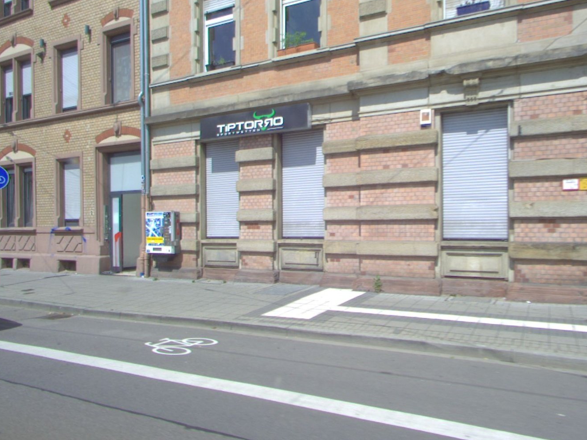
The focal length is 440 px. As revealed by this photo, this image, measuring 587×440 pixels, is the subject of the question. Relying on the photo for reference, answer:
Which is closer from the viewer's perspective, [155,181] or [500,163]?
[500,163]

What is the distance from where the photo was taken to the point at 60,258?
1392 cm

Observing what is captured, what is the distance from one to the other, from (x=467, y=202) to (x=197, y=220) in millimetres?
6559

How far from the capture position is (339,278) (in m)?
9.05

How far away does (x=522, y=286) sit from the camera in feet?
23.2

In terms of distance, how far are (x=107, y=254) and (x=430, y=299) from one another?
964cm

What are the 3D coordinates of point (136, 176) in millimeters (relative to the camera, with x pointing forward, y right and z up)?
(12831, -4367, 1176)

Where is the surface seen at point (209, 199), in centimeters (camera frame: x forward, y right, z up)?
(1139, -211, 50)

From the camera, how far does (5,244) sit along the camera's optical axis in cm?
1567

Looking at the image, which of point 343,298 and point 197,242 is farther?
point 197,242

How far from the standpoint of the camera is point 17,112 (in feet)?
50.1

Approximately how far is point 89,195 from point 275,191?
6436 mm

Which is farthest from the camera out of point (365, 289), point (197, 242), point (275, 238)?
point (197, 242)

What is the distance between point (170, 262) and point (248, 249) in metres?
2.57

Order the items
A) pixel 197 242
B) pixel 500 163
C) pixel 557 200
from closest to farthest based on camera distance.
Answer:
1. pixel 557 200
2. pixel 500 163
3. pixel 197 242

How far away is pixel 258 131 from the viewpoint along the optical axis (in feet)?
33.0

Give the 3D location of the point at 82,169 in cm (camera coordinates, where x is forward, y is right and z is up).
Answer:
(1354, -612, 140)

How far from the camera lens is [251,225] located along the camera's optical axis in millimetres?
10347

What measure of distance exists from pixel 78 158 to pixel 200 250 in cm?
533

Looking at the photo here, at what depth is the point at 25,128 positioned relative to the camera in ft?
49.3

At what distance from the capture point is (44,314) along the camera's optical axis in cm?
855

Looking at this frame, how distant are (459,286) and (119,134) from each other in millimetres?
9899

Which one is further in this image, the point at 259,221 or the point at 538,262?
the point at 259,221
